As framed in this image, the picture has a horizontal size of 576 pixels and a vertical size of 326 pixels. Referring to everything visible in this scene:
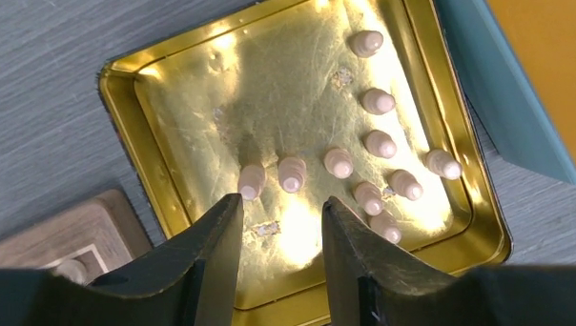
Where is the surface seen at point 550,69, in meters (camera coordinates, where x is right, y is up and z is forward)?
(0.101, 0.036, 0.156)

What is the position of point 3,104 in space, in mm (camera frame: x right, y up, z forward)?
(-179, 37, 256)

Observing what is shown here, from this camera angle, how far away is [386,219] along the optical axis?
0.251 m

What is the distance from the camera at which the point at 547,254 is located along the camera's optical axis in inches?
10.61

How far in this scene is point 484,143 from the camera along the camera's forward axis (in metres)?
0.257

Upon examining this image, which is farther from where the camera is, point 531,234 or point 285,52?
point 531,234

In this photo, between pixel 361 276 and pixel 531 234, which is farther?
pixel 531 234

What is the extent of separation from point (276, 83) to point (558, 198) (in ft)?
0.640

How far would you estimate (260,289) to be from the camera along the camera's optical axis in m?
0.272

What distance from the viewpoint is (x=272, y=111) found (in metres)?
0.253

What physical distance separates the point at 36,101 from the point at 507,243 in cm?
28.7

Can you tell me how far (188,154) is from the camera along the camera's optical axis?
258 millimetres

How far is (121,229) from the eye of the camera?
246 mm

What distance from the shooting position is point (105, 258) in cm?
24.6

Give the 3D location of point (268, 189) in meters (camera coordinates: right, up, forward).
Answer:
(-0.012, -0.016, 0.262)

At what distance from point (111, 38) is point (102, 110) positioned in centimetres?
4.4

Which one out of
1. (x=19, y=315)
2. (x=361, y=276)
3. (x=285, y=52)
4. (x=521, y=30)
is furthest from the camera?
(x=285, y=52)

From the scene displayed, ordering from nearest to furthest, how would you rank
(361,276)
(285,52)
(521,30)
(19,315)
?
(19,315)
(361,276)
(521,30)
(285,52)

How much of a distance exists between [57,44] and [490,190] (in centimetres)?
26.4

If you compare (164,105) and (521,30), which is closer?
(521,30)

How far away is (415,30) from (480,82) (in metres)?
0.052

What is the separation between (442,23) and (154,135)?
17.8 cm

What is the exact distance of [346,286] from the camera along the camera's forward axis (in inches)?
3.28
